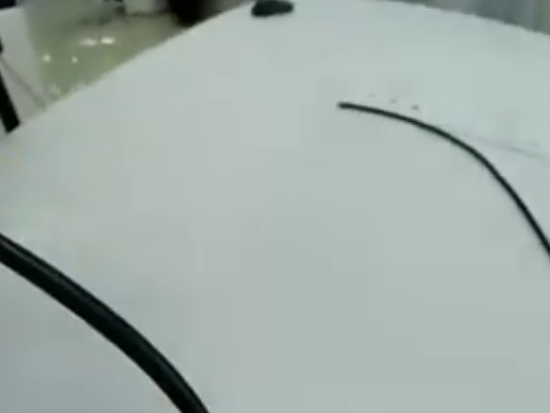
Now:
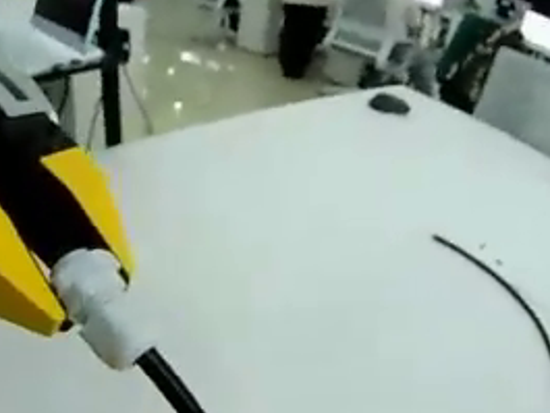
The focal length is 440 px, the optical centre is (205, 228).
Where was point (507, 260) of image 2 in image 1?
[423, 104]
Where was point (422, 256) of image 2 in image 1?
[337, 128]
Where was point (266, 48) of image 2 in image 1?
[155, 6]
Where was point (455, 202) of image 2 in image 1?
[358, 71]
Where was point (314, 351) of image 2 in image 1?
[240, 246]
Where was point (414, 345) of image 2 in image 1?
[345, 209]
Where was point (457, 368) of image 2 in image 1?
[399, 218]
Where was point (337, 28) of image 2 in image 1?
out of view
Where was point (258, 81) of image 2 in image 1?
[157, 40]
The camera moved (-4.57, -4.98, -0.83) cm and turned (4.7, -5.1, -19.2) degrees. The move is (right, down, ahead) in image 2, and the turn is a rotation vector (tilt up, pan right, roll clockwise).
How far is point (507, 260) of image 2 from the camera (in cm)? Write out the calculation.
Match in image 1: (423, 104)
Lens distortion: too large to triangulate
Depth ≈ 48.1 cm
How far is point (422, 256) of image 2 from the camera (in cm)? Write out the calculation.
Match in image 1: (337, 128)
Lens distortion: too large to triangulate
Depth ≈ 47.9 cm
